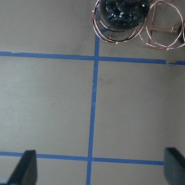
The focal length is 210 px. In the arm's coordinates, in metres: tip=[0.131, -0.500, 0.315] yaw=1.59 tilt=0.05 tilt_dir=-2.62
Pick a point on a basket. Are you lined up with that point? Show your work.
Basket: at (168, 22)
Where the gripper would land: (92, 92)
Error right in the image ≈ 0.168 m
Error up in the image ≈ 0.151 m
Image right, in the arm's axes = (cos(yaw), sin(yaw)) = (cos(1.59), sin(1.59)) = (-0.019, 1.000)
Image up, in the arm's axes = (-sin(yaw), cos(yaw)) = (-1.000, -0.019)
Move = error right * image right + error up * image up = 0.168 * (-0.019, 1.000) + 0.151 * (-1.000, -0.019) = (-0.154, 0.165) m
New position = tip + move = (0.131, -0.500) + (-0.154, 0.165) = (-0.023, -0.335) m
Length of the move = sqrt((-0.154)^2 + 0.165^2) = 0.226 m
Lined up (within 0.02 m)? 0.226 >= 0.02, so no
